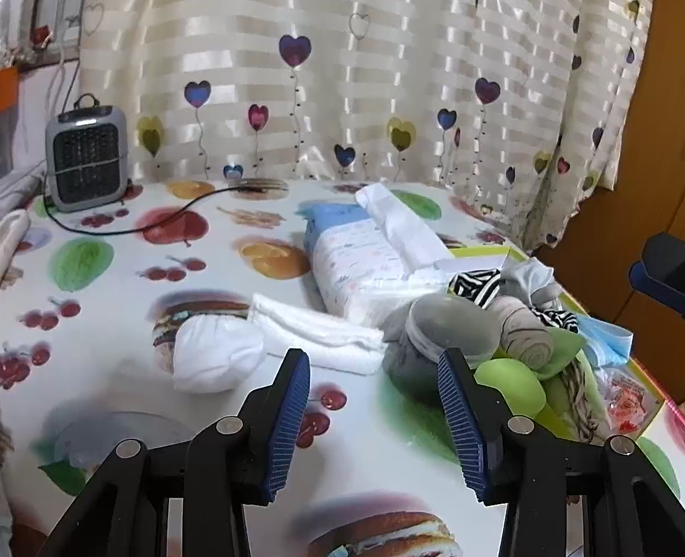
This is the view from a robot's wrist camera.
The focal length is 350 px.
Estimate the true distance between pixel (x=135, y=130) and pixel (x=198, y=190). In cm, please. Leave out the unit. 19.6
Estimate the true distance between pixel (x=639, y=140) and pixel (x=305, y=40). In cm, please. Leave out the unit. 94.7
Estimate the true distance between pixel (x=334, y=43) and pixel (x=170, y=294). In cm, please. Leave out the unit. 51.7
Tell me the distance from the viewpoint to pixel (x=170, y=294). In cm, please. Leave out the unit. 29.7
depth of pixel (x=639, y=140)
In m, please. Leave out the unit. 0.698
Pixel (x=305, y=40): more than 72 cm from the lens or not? Nope
